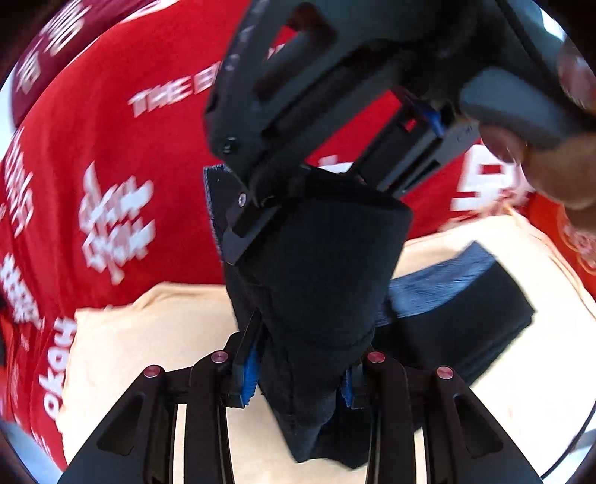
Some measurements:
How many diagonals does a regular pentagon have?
A regular pentagon has five diagonals.
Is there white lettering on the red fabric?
Yes, the red fabric has white lettering printed on it.
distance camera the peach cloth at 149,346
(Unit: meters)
0.307m
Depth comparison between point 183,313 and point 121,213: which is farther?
Point 183,313
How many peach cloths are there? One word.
One
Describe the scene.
Black mechanical grippers are handling a piece of dark fabric with a blue-grey edge over a pale peach cloth. Behind it is red fabric printed with white lettering and designs. Part of a person's hand shows at the right edge.
